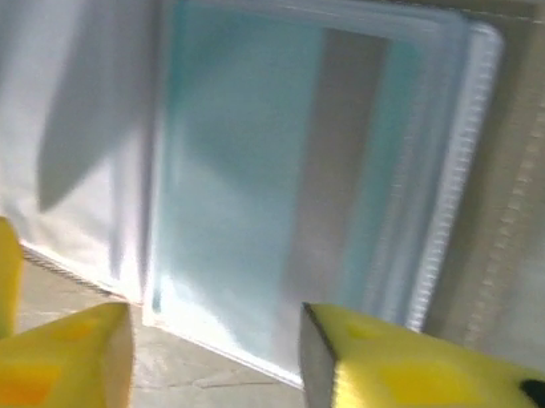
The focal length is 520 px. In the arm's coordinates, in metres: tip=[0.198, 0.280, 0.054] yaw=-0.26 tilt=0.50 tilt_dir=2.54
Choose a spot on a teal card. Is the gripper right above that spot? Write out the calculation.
Teal card: at (255, 172)
Going straight down, the gripper lands at: (295, 231)
Offset right in the image ≈ -0.009 m
Offset up in the image ≈ 0.015 m
Image right, in the arm's axes = (cos(yaw), sin(yaw)) = (cos(-0.26), sin(-0.26)) = (0.966, -0.257)
Image up, in the arm's axes = (-sin(yaw), cos(yaw)) = (0.257, 0.966)
Move = offset right × image right + offset up × image up = -0.009 × (0.966, -0.257) + 0.015 × (0.257, 0.966) = (-0.005, 0.017) m
Goal = tip + move = (0.198, 0.280) + (-0.005, 0.017) = (0.193, 0.297) m
Length of the move = √((-0.005)² + 0.017²) = 0.018 m
Lined up (within 0.02 m)? 0.018 < 0.02, so yes
